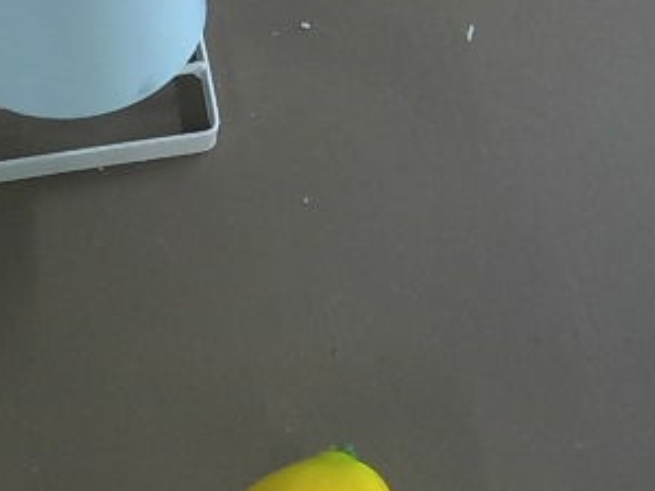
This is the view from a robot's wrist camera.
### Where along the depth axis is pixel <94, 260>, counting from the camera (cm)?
33.8

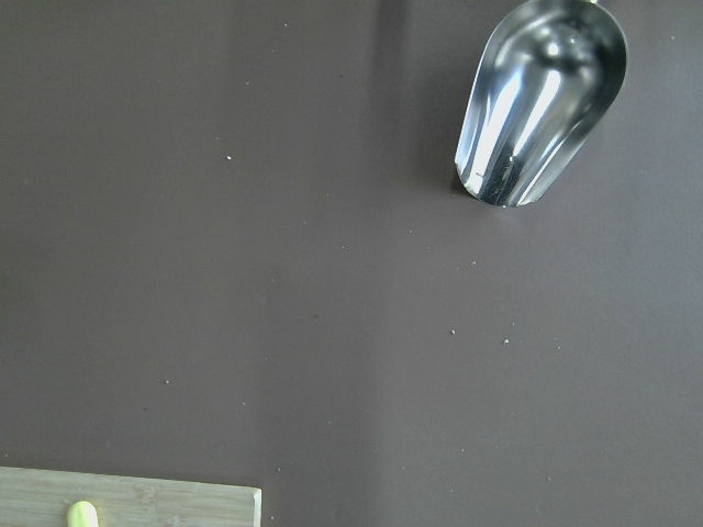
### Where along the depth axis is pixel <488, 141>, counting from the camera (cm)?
37.5

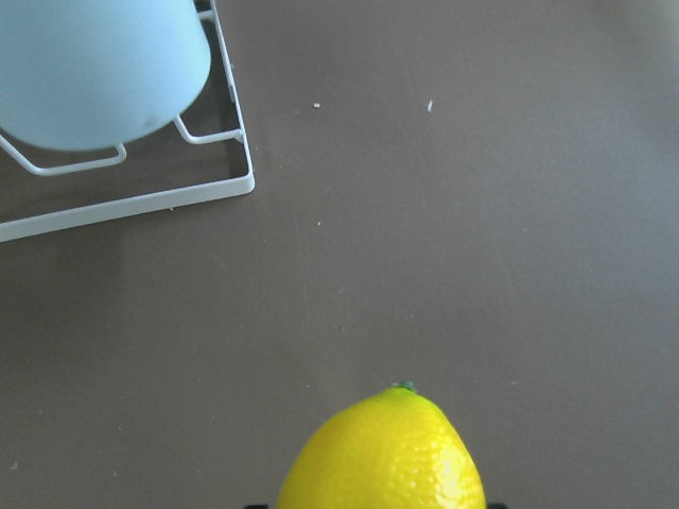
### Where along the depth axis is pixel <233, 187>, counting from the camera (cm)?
24.3

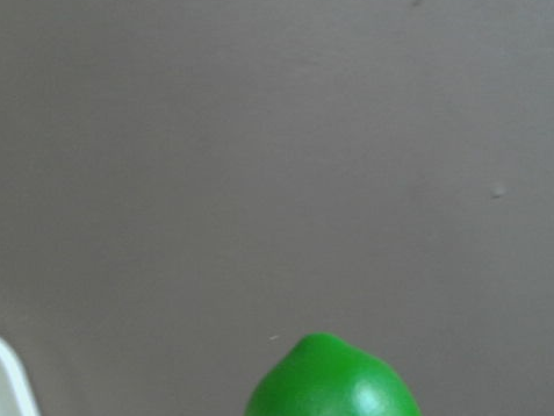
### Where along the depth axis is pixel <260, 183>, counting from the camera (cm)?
24.2

